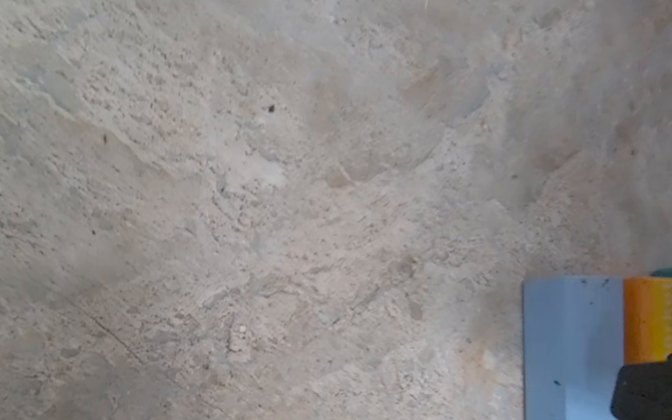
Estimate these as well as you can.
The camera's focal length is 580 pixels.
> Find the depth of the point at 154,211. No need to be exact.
Maybe 15 cm.
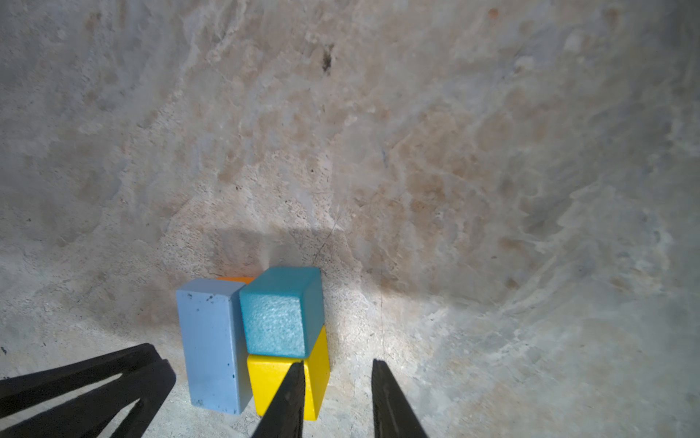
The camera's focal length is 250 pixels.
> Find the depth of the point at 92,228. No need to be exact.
Maybe 15 cm.
